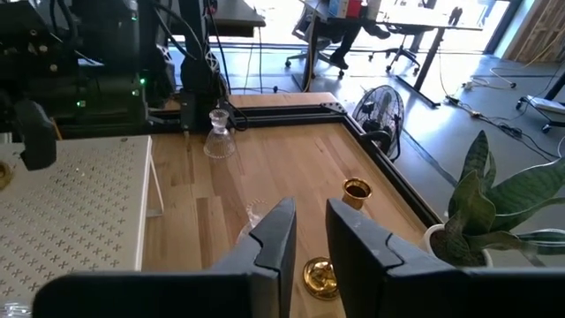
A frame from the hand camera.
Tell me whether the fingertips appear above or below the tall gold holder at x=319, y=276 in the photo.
Above.

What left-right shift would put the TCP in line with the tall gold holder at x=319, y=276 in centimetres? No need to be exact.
Right: 4 cm.

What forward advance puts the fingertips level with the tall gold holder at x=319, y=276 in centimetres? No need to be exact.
24 cm.

